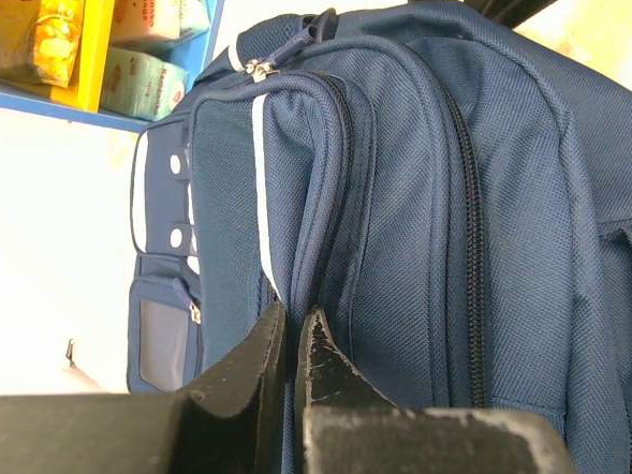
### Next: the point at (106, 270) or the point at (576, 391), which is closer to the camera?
point at (576, 391)

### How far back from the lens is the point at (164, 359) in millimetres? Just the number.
364

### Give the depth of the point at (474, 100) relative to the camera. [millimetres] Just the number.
150

